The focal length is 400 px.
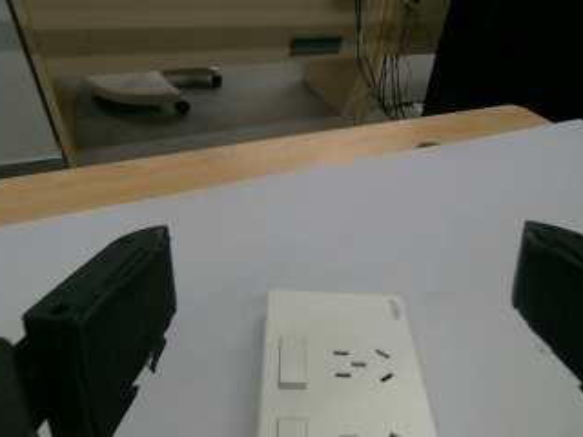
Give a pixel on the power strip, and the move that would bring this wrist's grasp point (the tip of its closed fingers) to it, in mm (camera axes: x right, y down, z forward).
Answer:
(343, 374), offset (14, 74, 92)

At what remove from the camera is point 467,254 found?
0.319 meters

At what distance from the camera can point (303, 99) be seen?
6.575ft

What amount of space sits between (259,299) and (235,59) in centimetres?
128.6

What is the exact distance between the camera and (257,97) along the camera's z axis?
1.967m

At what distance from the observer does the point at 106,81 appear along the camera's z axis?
171.0cm

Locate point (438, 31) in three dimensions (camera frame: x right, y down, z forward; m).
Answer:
(0.605, -0.771, 1.607)

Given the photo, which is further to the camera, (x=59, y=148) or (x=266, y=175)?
(x=59, y=148)

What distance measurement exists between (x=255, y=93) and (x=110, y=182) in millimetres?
1731

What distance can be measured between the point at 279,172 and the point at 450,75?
1.220m

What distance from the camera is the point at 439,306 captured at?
276 millimetres

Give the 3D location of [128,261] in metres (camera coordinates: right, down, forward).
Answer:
(-0.031, 0.008, 0.077)

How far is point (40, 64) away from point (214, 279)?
1204 mm

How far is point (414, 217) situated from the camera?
1.141ft

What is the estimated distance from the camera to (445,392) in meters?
0.228

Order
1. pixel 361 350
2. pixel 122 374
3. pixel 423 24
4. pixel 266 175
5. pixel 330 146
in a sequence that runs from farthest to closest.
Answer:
pixel 423 24
pixel 330 146
pixel 266 175
pixel 361 350
pixel 122 374

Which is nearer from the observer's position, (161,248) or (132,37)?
(161,248)

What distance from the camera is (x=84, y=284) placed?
0.068 metres
